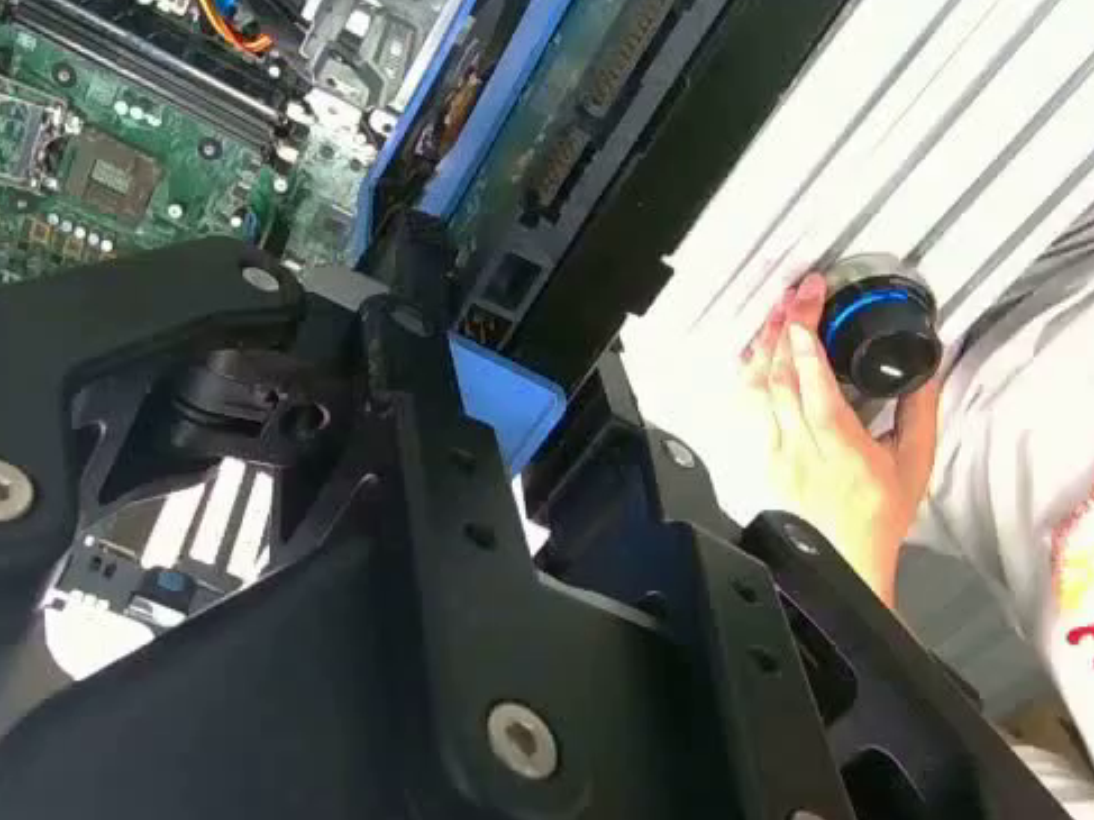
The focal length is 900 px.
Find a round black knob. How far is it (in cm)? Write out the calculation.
Position in the image: (877, 324)
Edges: (880, 257), (880, 398)
Size in pixels = 398 - 257 = 141 px
Actual size ~ 7.5 cm
Depth = focal length * actual size / size in pixels = 900 * 7.5 / 141 = 47.9 cm
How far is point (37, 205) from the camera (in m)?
0.459
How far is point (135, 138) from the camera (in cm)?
44.0
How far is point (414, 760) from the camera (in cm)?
6.2
